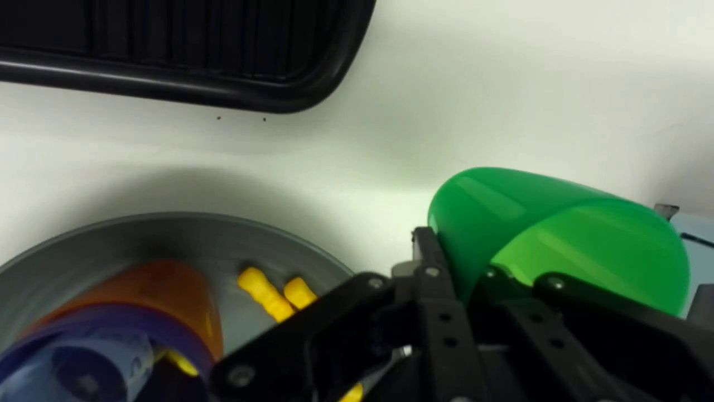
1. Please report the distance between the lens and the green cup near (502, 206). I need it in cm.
13.4cm
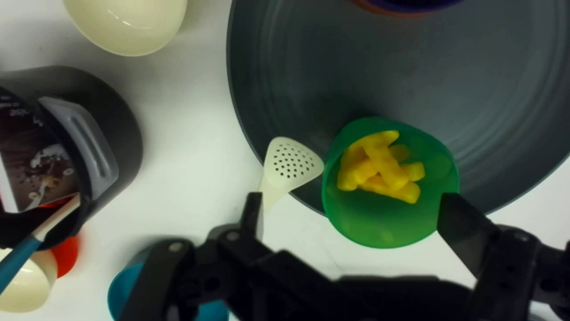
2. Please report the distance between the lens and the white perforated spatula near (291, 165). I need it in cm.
22.1cm
